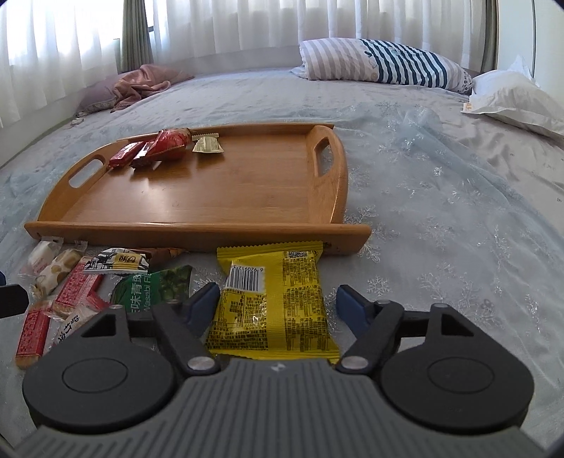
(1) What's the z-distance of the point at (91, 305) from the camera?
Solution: 13.5 centimetres
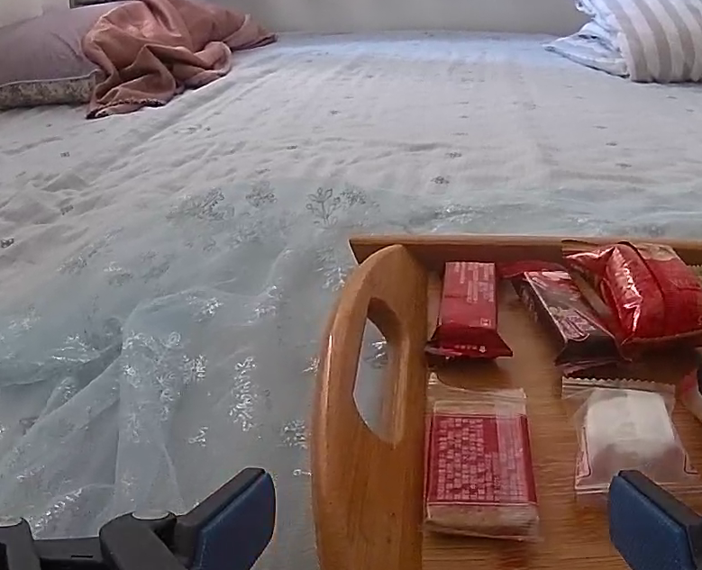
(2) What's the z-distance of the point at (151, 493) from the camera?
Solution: 20.4 centimetres
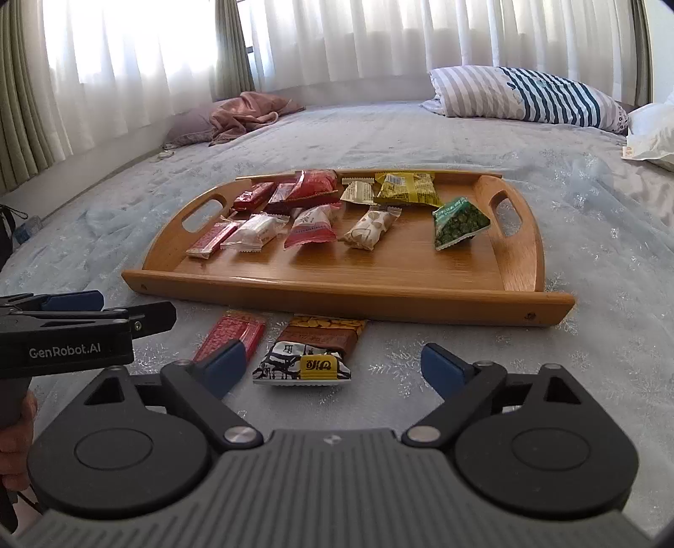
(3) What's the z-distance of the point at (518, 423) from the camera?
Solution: 5.4 centimetres
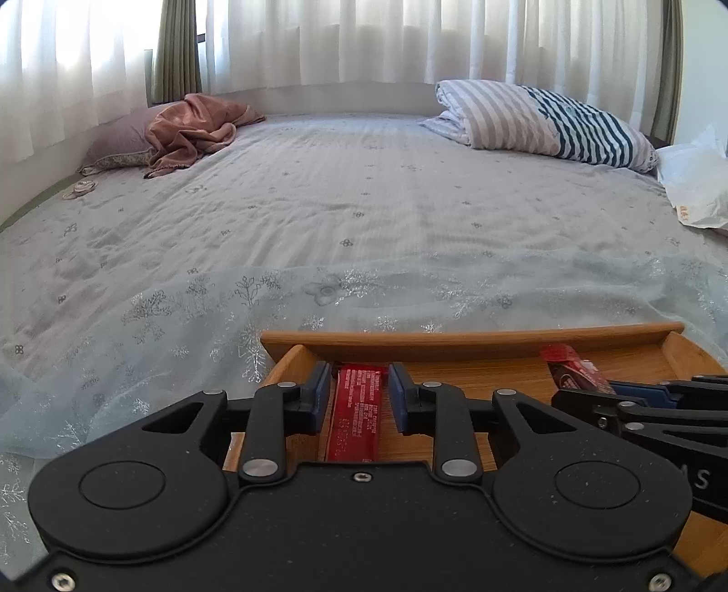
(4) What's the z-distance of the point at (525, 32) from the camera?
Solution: 102.1 centimetres
